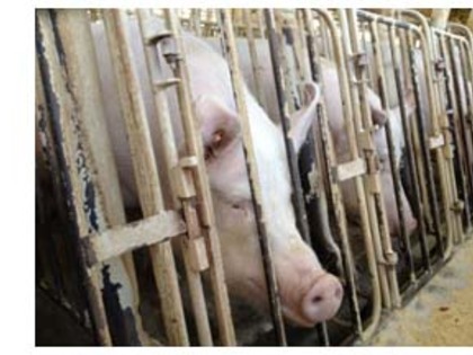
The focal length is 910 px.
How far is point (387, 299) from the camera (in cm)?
203.2
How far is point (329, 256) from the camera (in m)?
1.96
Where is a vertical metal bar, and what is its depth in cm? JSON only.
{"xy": [251, 174], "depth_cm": 165.1}
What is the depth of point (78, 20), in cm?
147.4
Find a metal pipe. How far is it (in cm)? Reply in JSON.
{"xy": [286, 126], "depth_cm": 175.5}
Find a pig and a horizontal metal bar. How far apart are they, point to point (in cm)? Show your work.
Pig: pixel (232, 179), depth ≈ 177.1 cm
Horizontal metal bar: pixel (132, 237), depth ≈ 145.7 cm
Offset across the image ≈ 17.9 cm
Depth offset = 177.1 − 145.7 = 31.4 cm
Distance = √(offset across the image² + depth offset²) = √(17.9² + 31.4²) = 36.1 cm
